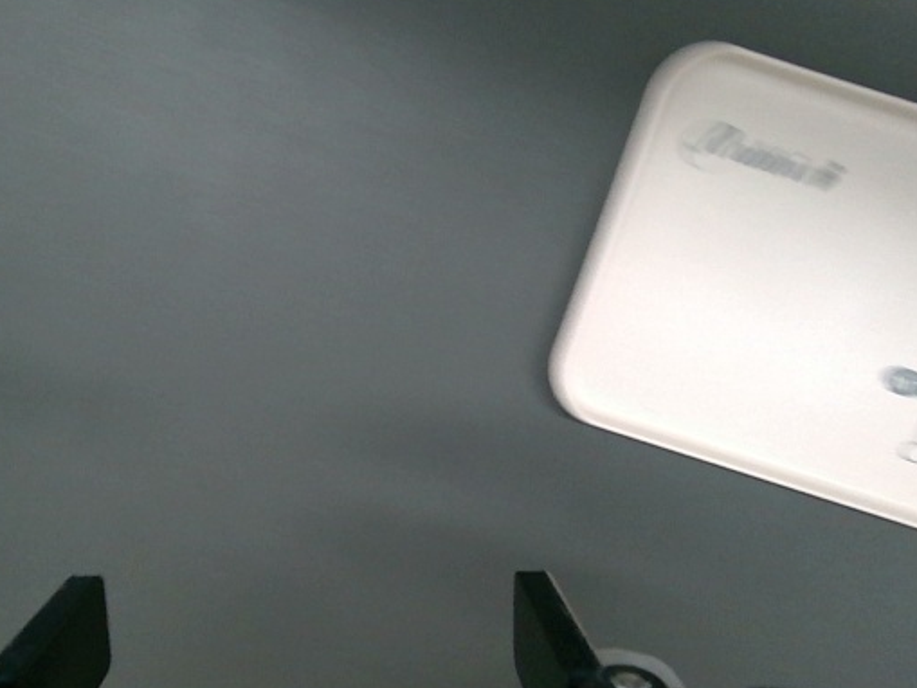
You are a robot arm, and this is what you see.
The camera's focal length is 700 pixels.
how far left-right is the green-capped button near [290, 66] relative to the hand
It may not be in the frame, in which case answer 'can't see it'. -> can't see it
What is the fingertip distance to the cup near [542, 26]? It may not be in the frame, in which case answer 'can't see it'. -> can't see it
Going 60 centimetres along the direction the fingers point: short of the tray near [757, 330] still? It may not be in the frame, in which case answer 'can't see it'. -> no
